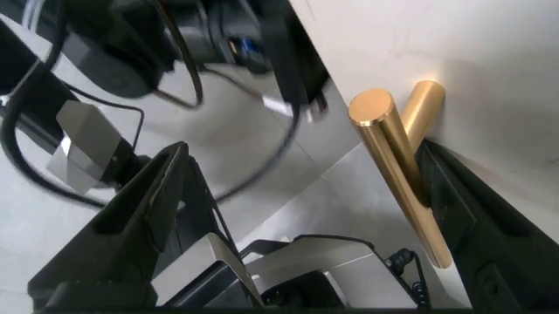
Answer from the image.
### Compare the depth of point [304, 198] and point [143, 146]; which is closer to the camera?
point [143, 146]

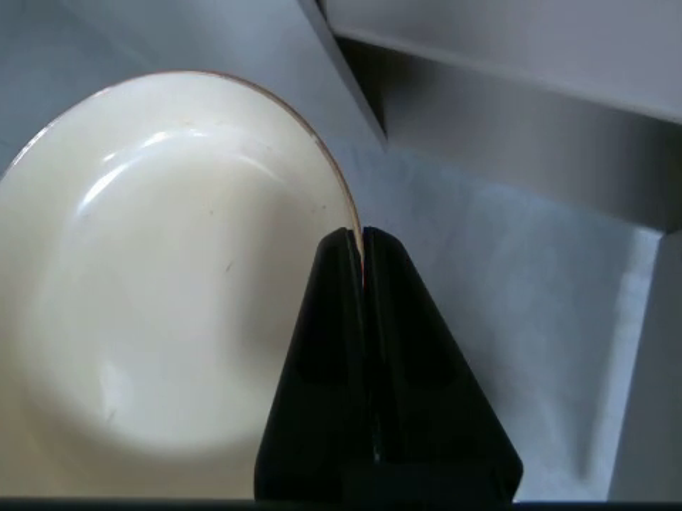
### Compare the depth of point [498, 315] and point [148, 393]; which is closer to the camera?
point [148, 393]

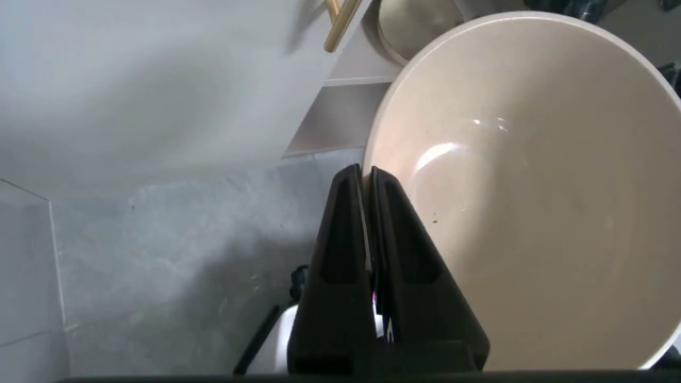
### Compare the depth of point [145, 259] and point [547, 280]; which is closer to the camera?
point [547, 280]

